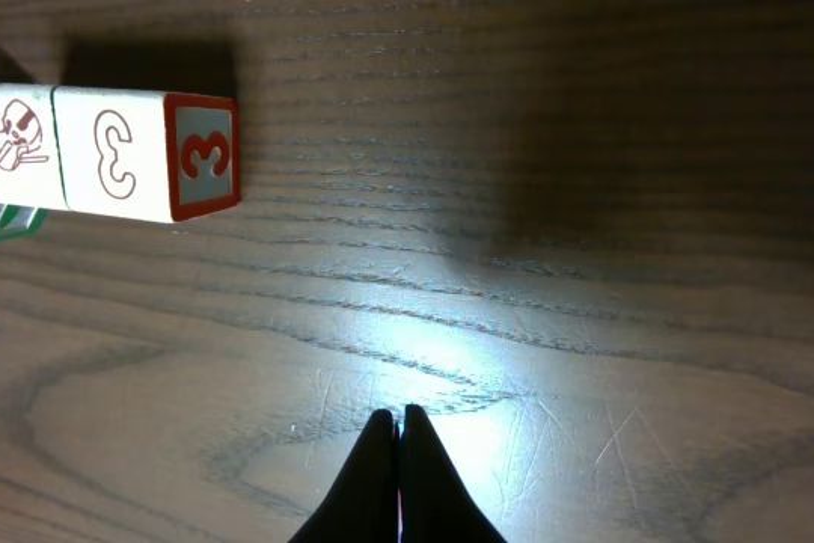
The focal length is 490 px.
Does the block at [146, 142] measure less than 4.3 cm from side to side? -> Yep.
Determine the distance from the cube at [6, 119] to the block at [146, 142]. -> Roughly 3.9 cm.
